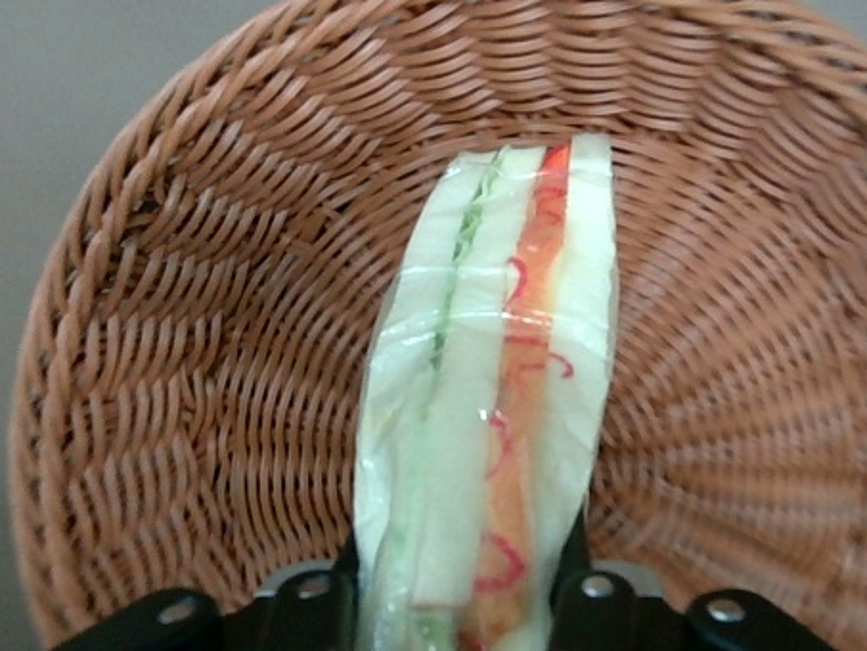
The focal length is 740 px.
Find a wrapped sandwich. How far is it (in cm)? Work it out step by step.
Location: (500, 357)
Edge pixels: (358, 415), (593, 458)
Span in the image = sqrt((593 - 358)**2 + (458 - 415)**2) = 239 px
Physical span ~ 4.7 cm
Depth = focal length * physical span / span in the image = 740 * 4.7 / 239 = 14.6 cm
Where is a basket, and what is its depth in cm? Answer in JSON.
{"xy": [818, 299], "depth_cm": 24.2}
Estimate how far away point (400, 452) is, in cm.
14.0
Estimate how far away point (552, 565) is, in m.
0.133
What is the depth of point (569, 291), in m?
0.156
